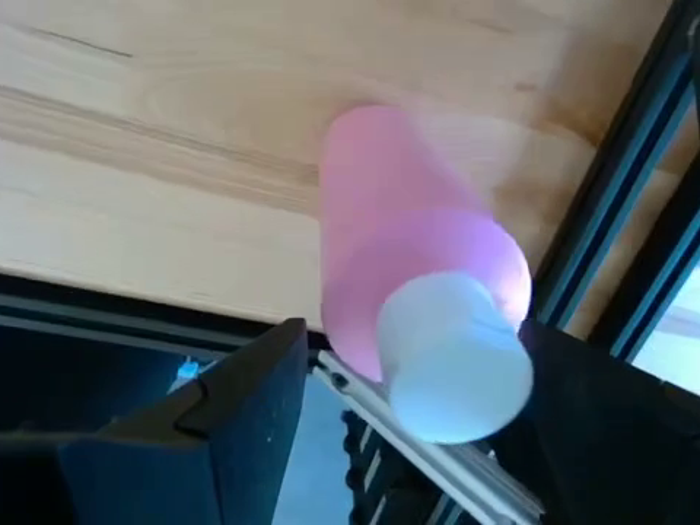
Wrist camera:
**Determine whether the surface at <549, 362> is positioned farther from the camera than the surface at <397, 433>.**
No.

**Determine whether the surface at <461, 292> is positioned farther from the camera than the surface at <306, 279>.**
No.

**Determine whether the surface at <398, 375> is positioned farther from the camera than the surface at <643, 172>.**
No.

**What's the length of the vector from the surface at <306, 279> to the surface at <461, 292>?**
About 6.9 inches.

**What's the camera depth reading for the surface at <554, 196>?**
About 9.6 inches.

